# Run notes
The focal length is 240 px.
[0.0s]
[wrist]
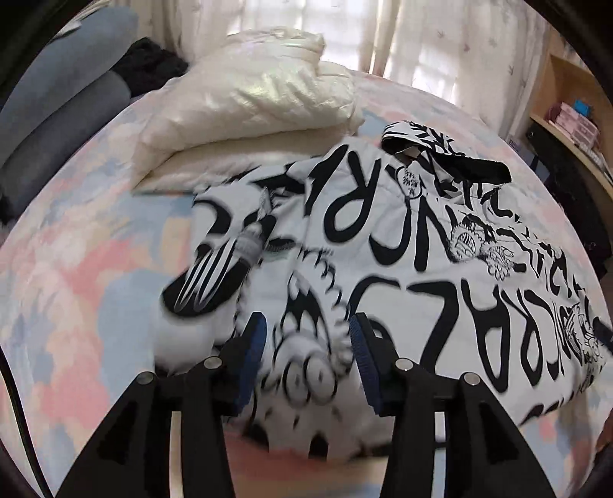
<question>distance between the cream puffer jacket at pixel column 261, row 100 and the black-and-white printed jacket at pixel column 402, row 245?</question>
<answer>~0.188 m</answer>
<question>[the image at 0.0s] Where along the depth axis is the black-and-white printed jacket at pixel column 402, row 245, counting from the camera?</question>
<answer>~0.206 m</answer>
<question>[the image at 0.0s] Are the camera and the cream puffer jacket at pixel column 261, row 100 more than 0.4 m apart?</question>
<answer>no</answer>
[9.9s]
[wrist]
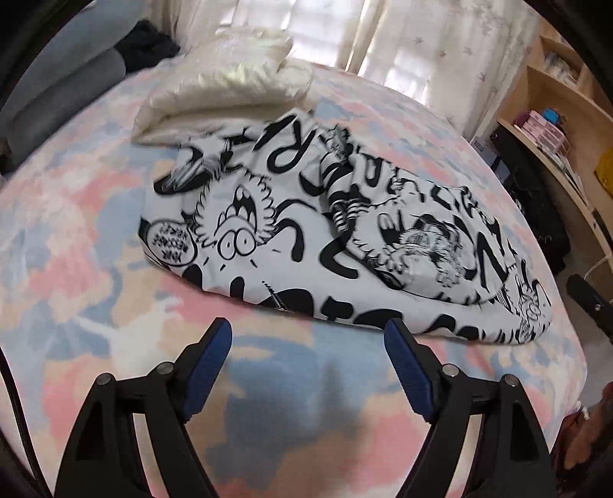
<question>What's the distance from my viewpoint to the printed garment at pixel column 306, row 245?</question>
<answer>~0.231 m</answer>
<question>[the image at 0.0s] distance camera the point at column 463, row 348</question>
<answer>~0.147 m</answer>
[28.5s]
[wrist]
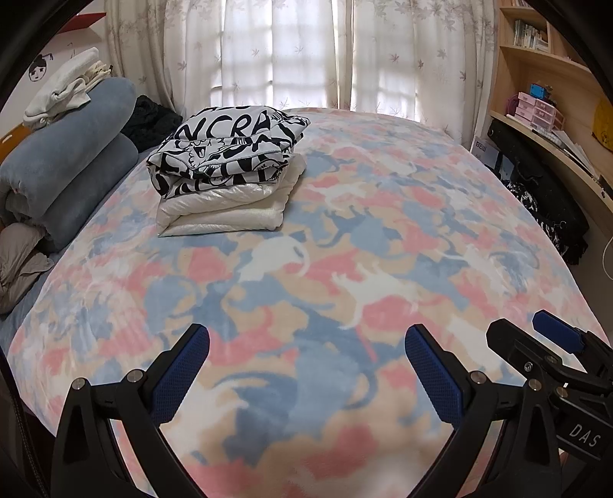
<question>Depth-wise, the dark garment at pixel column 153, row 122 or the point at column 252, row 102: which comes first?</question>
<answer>the dark garment at pixel column 153, row 122</answer>
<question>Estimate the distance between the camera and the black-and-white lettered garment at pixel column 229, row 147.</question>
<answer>~0.375 m</answer>
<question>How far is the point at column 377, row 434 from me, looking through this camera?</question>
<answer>~0.196 m</answer>
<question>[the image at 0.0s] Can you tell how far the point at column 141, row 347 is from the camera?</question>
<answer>~0.143 m</answer>
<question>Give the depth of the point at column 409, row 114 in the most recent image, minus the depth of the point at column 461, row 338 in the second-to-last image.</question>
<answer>0.870 m</answer>
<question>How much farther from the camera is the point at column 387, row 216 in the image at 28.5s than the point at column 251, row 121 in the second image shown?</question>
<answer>0.179 m</answer>
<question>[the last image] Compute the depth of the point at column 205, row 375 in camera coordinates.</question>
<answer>~0.247 m</answer>
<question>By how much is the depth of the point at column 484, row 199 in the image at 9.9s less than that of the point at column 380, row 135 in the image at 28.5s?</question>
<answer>0.308 m</answer>
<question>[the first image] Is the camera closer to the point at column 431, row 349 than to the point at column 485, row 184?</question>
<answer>yes</answer>
